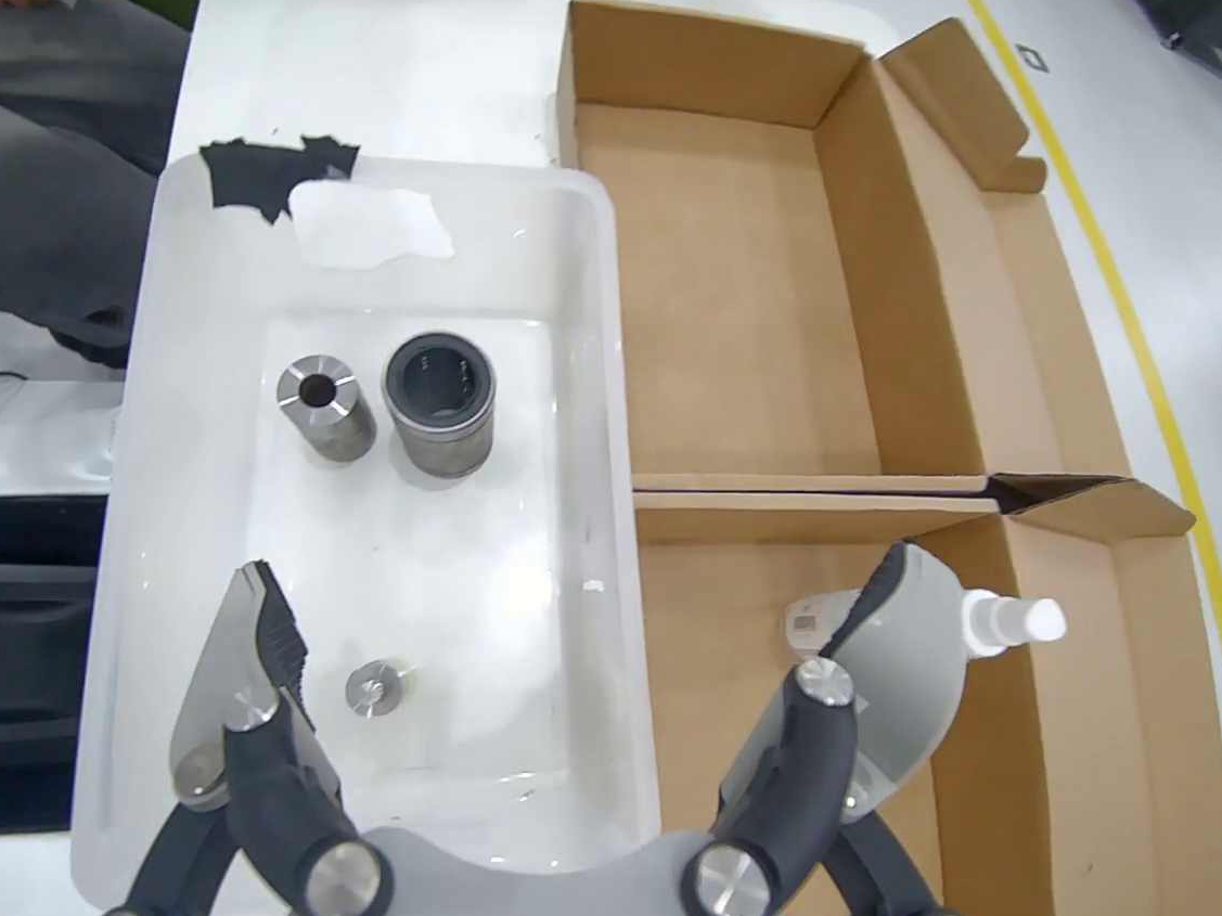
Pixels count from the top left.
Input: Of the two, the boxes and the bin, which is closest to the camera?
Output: Out of the boxes and the bin, closest to the camera is the bin.
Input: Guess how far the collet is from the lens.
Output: Relative to the camera, the collet sits at a depth of 9.7 in.
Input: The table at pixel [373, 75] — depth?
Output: The camera depth at the table is 13.9 in.
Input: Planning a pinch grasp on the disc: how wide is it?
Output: A grasp on the disc requires a jaw opening of about 1.0 in.
